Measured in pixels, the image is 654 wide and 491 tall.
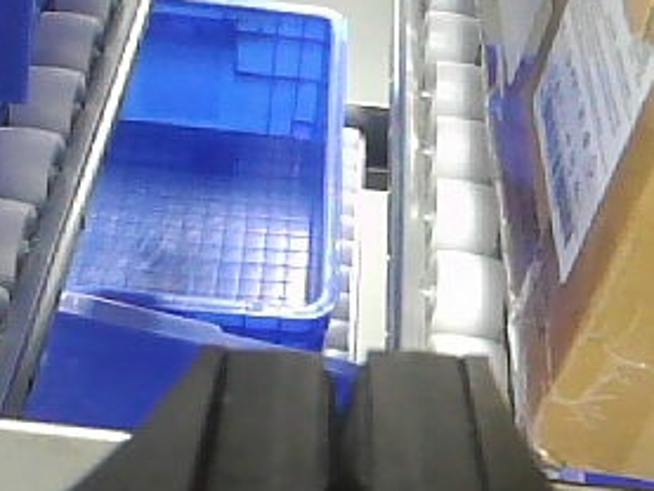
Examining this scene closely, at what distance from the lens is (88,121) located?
1.388 ft

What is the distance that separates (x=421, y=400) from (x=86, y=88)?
13.59 inches

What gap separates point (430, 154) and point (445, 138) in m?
0.01

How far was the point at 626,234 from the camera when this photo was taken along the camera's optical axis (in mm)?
247

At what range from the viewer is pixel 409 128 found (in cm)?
44.1

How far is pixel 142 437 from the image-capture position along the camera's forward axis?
9.8 cm

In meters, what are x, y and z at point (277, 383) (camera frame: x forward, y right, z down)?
(0.110, -0.005, 0.013)

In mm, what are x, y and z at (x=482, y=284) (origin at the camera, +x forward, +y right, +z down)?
(363, 48, 12)

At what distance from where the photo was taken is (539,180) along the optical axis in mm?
333

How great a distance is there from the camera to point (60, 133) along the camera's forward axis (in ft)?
1.33

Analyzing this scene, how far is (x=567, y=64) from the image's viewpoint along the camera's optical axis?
31.8 cm

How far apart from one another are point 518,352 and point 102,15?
0.764 ft

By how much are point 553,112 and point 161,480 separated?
0.26m

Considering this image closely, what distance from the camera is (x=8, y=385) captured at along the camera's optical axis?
0.33m

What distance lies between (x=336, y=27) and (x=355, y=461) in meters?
1.00

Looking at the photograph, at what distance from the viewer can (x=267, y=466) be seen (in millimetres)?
97

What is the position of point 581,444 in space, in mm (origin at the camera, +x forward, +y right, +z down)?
(290, 62, 49)

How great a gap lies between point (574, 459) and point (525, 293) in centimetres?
5.4
